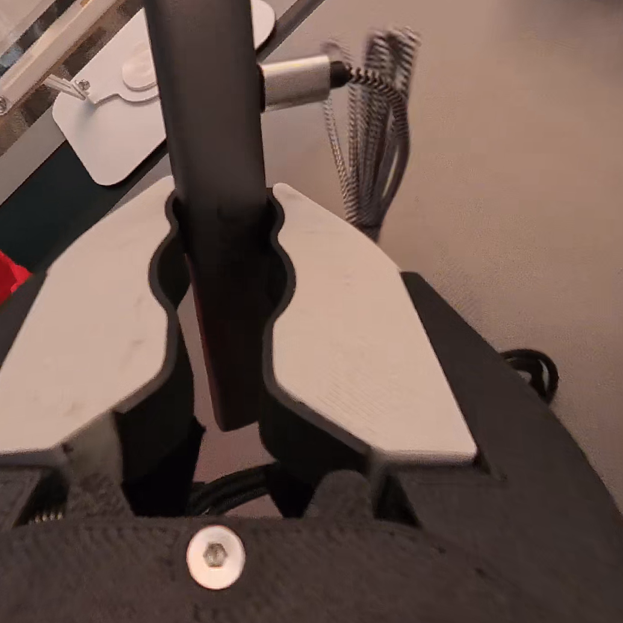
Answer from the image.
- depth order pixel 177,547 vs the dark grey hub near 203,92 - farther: The dark grey hub near 203,92
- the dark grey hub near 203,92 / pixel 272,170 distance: 28.0 centimeters
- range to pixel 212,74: 8.8 centimeters
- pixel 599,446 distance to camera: 27.5 centimeters
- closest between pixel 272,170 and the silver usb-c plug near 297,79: The silver usb-c plug near 297,79
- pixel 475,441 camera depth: 7.4 centimeters
